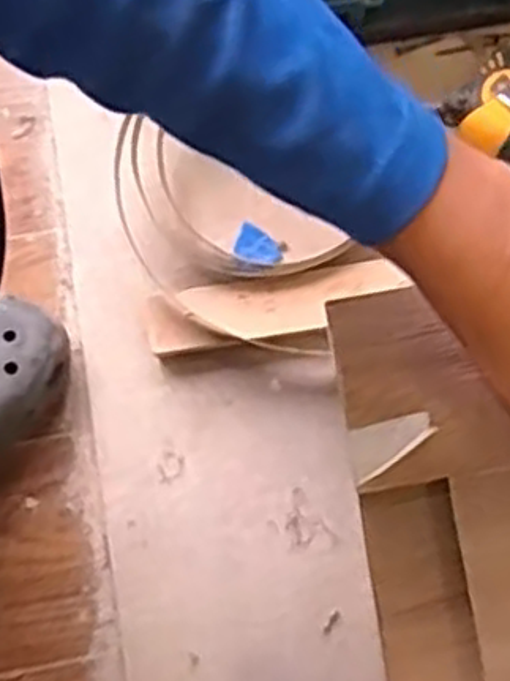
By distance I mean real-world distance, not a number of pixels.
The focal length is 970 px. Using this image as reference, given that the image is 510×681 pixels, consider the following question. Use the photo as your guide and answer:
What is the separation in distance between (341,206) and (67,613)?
46.6cm

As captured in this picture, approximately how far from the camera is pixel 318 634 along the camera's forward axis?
2.159ft

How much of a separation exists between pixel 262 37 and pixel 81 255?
1.481 feet

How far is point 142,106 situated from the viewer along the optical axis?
0.313 metres

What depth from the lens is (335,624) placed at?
65.7 centimetres

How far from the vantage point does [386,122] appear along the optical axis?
1.007 ft

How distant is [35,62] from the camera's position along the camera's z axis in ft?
1.030

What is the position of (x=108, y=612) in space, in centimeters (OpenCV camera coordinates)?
(-9.6, 18.0, 68.5)

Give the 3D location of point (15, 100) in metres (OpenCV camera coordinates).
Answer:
(-0.180, -0.183, 0.742)

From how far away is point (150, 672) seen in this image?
0.674 meters

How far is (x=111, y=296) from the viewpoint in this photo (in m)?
0.708

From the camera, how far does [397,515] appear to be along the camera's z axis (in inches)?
17.20

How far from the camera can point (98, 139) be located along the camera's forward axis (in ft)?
2.327

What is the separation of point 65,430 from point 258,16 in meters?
0.460

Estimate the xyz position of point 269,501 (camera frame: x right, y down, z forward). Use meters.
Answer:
(0.011, 0.108, 0.675)
